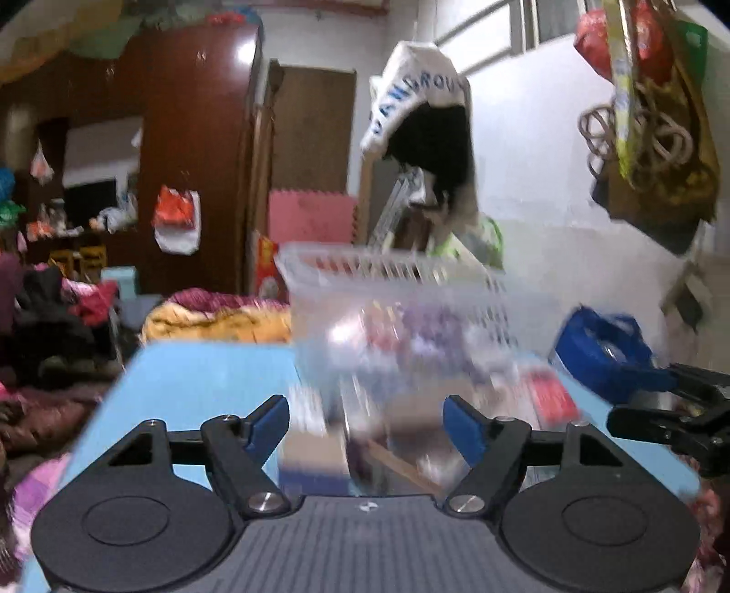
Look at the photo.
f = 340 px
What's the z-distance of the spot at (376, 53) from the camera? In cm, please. 235.9 cm
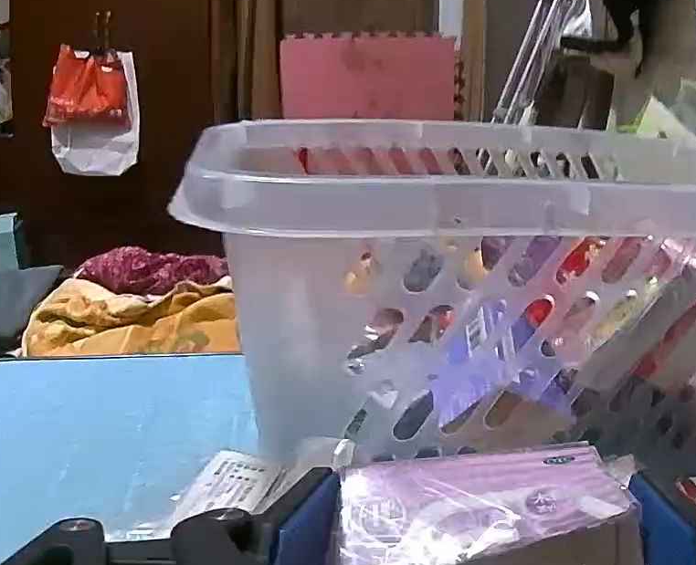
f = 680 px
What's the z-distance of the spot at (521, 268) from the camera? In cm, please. 20.4 cm
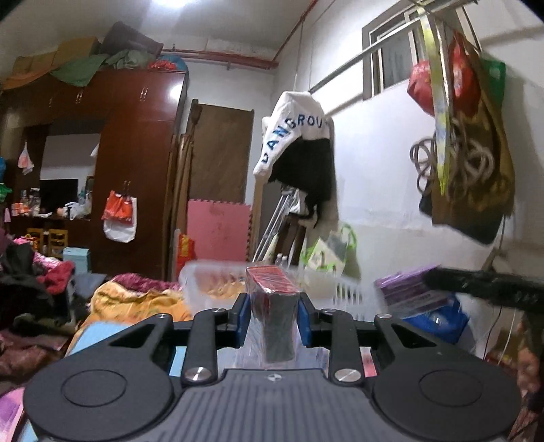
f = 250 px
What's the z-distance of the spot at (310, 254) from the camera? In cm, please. 126.1 cm
